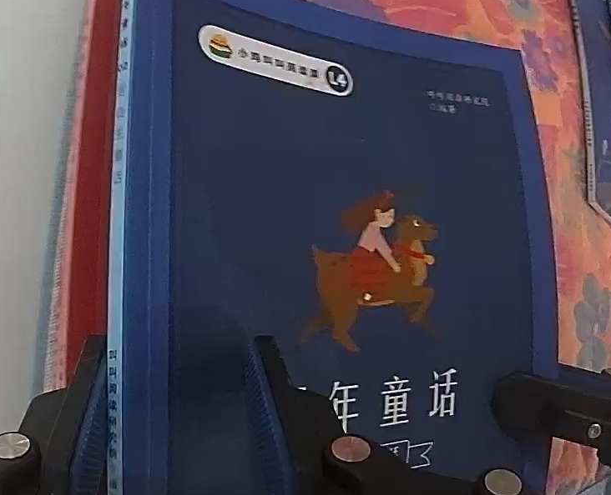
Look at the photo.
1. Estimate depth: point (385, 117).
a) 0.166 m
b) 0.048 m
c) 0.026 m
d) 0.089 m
a) 0.166 m
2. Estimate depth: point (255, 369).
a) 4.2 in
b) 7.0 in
a) 4.2 in
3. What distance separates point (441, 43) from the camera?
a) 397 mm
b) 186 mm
b) 186 mm
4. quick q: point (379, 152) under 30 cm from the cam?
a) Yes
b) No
a) Yes
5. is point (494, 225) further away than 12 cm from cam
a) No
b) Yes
b) Yes
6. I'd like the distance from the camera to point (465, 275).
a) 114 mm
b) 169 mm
b) 169 mm
